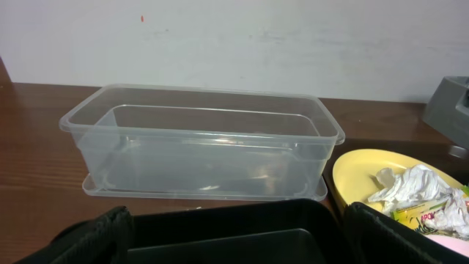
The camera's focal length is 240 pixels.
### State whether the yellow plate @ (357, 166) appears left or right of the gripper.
Right, judging by the image.

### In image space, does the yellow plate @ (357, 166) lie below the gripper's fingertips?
No.

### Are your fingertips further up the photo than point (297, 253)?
Yes.

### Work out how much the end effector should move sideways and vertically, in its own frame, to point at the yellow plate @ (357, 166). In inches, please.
Move 7.4 in right and 5.4 in down.

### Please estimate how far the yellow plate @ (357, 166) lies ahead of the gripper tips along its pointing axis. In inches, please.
Close to 9.4 in.

